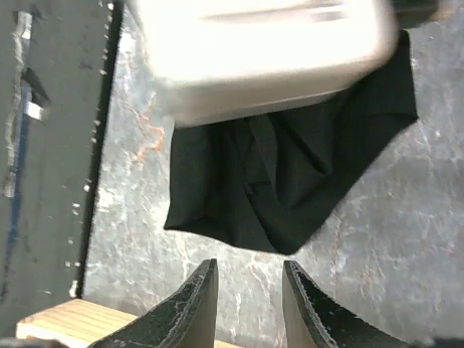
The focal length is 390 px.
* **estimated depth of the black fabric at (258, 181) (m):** 0.223
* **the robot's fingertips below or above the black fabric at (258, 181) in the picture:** below
